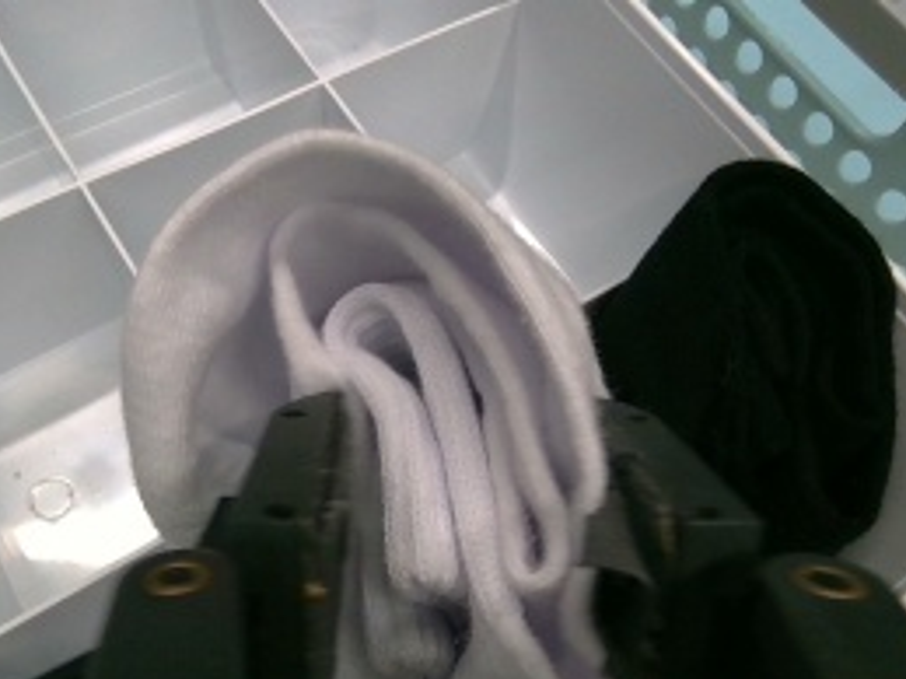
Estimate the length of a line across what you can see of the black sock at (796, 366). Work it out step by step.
True span: about 5.7 cm
Endpoints: (662, 232), (890, 460)
Span in the image = sqrt((890 - 662)^2 + (460 - 232)^2) = 322 px
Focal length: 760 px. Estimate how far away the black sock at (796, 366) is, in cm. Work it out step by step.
Depth = focal length * true span / span in the image = 760 * 5.7 / 322 = 13.5 cm
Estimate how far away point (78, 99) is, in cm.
22.9
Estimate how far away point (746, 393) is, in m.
0.14
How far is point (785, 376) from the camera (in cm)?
14.2
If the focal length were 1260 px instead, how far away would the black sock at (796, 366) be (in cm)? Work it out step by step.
Depth = focal length * true span / span in the image = 1260 * 5.7 / 322 = 22.3 cm
